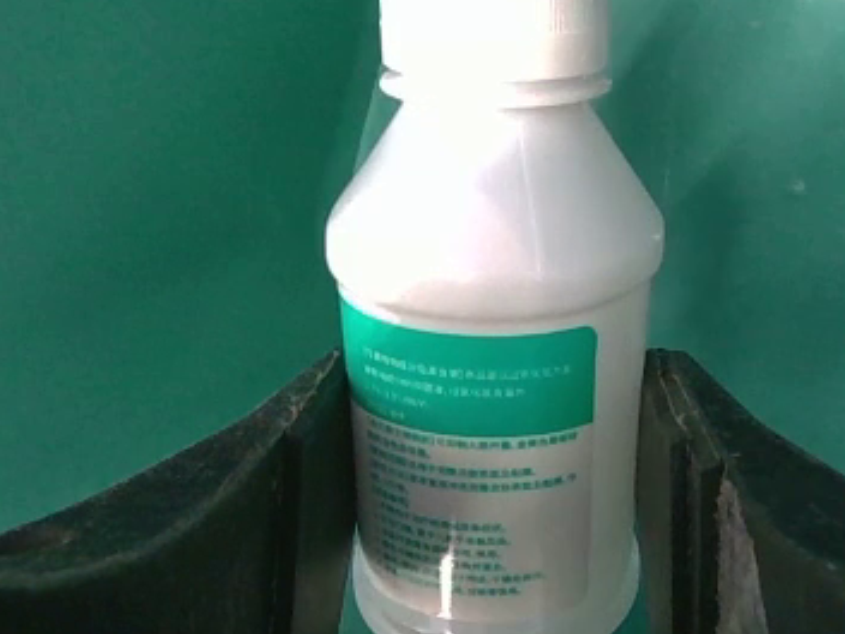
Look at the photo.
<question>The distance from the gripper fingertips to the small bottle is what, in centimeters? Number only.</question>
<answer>4.4</answer>
